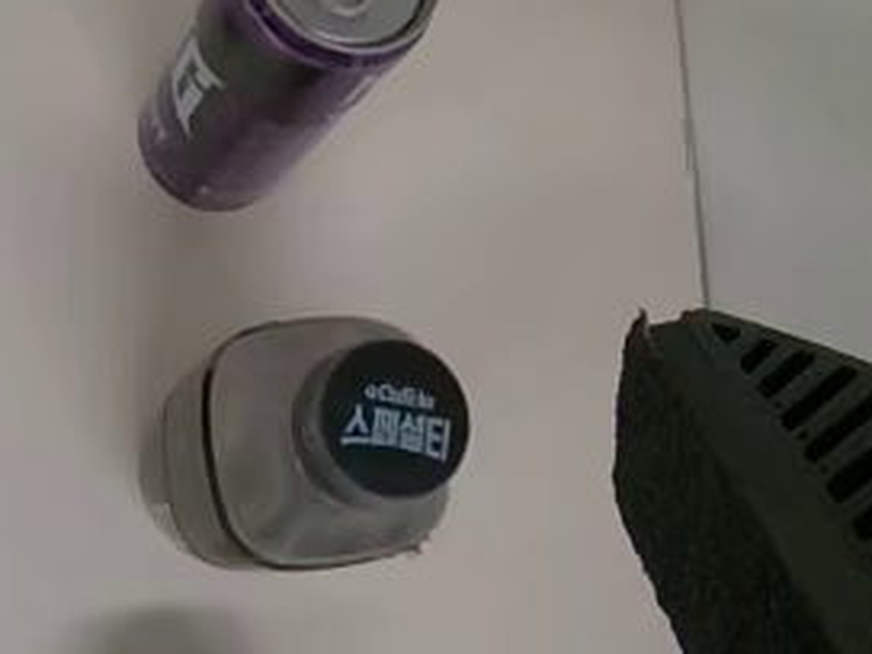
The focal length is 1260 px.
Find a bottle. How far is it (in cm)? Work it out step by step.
Pixel: (302, 450)
Edge pixels: (304, 322), (304, 569)
Apparent size = 569 - 322 = 247 px
Physical size ~ 6.4 cm
Depth = focal length * physical size / apparent size = 1260 * 6.4 / 247 = 32.6 cm
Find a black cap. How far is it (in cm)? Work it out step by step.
Pixel: (389, 415)
Edge pixels: (392, 341), (392, 495)
Apparent size = 495 - 341 = 154 px
Physical size ~ 3.6 cm
Depth = focal length * physical size / apparent size = 1260 * 3.6 / 154 = 29.5 cm
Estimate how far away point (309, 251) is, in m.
0.477
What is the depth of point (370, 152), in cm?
49.4
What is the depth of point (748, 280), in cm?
50.3
